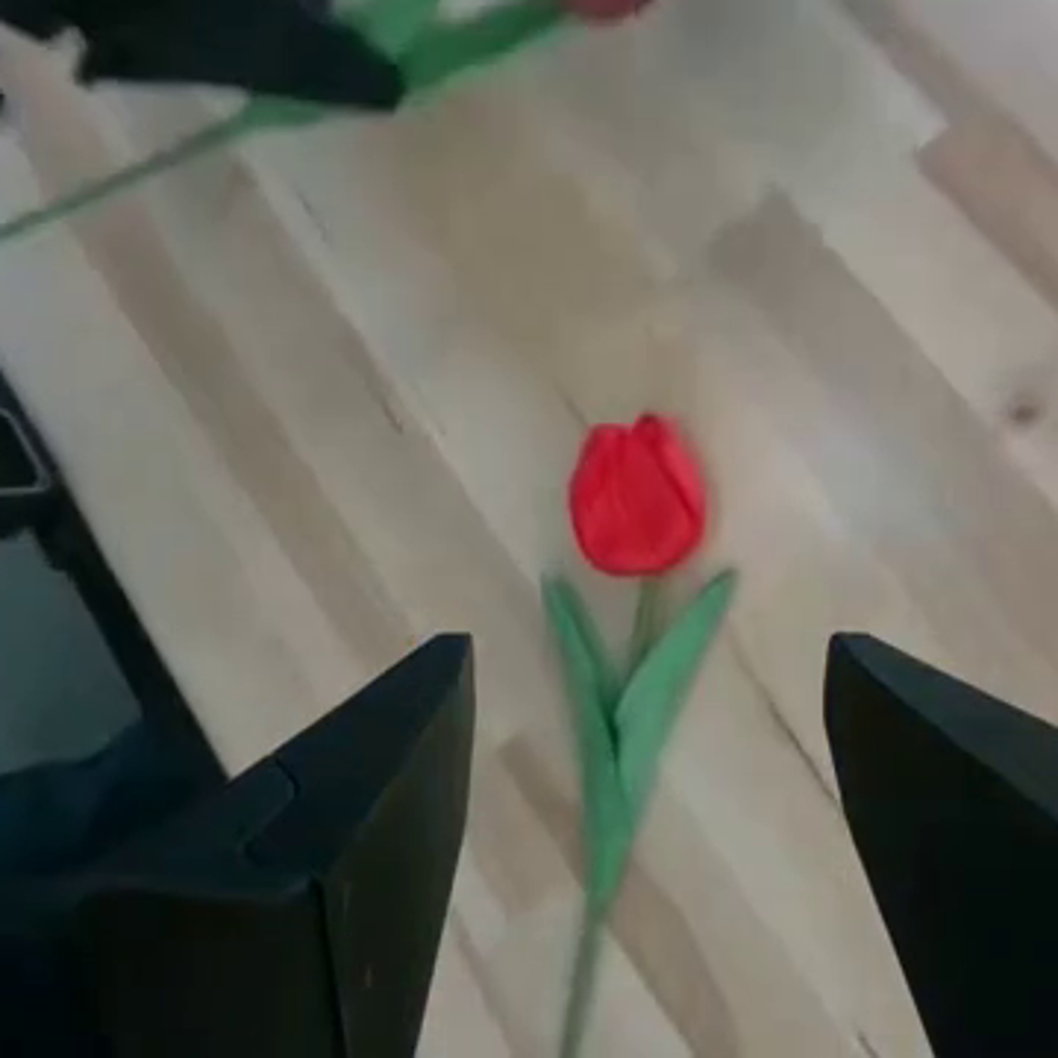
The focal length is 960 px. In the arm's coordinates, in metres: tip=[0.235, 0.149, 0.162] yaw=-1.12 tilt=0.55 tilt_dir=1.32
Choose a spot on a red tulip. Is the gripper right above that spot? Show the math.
Red tulip: at (636, 492)
Spot straight below the gripper: (883, 576)
Gap right in the picture ≈ -0.066 m
Gap up in the picture ≈ 0.023 m
Picture right, in the arm's axes = (cos(yaw), sin(yaw)) = (cos(-1.12), sin(-1.12)) = (0.436, -0.900)
Picture up, in the arm's axes = (-sin(yaw), cos(yaw)) = (0.900, 0.436)
Move = gap right × picture right + gap up × picture up = -0.066 × (0.436, -0.900) + 0.023 × (0.900, 0.436) = (-0.008, 0.069) m
New position = tip + move = (0.235, 0.149) + (-0.008, 0.069) = (0.227, 0.218) m
Length of the move = √((-0.008)² + 0.069²) = 0.069 m
Lined up (within 0.02 m)? 0.069 ≥ 0.02, so no
